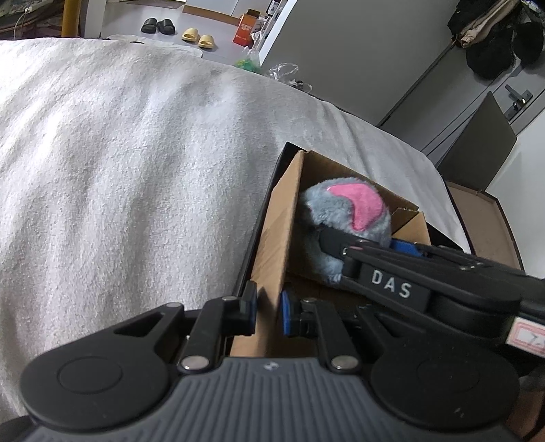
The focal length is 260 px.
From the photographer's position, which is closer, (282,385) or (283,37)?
(282,385)

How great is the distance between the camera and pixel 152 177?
0.250m

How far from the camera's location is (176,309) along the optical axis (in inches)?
3.54

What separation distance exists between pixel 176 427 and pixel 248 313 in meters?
0.067

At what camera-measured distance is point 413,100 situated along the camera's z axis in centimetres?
131.9

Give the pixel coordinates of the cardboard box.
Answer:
[276,238]

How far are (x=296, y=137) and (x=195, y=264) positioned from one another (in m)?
0.286

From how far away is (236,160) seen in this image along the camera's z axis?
12.34 inches

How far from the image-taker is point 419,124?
1.271 metres

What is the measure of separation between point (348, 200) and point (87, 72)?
0.460 m

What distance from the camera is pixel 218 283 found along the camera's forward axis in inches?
8.54

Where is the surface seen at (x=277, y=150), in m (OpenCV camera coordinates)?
(0.007, -0.104, 0.365)

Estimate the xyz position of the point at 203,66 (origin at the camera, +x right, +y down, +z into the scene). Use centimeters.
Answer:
(-13.3, -30.3, 41.8)

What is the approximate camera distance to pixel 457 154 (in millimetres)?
648

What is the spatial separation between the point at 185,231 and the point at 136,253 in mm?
53

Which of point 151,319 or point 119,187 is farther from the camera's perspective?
point 119,187

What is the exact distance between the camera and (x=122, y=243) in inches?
7.75

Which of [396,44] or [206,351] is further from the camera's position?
[396,44]
